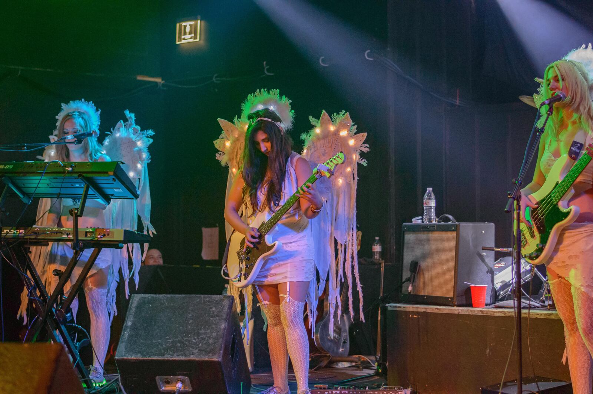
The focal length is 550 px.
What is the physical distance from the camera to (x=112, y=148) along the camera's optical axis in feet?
16.0

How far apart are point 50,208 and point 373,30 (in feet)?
13.5

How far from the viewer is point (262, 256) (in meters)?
3.29

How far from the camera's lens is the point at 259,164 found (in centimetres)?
365

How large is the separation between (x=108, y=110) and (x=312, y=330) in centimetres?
398

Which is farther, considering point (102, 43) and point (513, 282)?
point (102, 43)

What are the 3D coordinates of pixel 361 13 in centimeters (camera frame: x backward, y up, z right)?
(-650, 218, 77)

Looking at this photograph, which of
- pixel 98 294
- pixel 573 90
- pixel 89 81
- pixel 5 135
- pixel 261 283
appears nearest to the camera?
pixel 573 90

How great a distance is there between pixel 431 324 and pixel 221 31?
5127mm

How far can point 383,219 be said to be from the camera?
620 centimetres

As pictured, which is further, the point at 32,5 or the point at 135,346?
the point at 32,5

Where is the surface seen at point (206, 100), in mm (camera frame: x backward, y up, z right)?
(-7508, 1317, -1231)

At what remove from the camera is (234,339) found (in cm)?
340

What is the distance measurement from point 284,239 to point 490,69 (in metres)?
3.63

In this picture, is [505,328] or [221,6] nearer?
[505,328]

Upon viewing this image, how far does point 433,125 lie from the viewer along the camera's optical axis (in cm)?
613

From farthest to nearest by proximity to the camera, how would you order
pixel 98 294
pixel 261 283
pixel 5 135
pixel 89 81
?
pixel 89 81
pixel 5 135
pixel 98 294
pixel 261 283

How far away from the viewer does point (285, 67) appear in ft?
23.0

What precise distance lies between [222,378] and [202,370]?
12cm

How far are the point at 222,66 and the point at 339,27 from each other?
174 cm

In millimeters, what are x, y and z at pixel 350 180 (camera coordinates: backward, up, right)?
(-4531, 139, 443)

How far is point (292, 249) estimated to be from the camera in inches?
133

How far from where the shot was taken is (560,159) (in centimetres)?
283
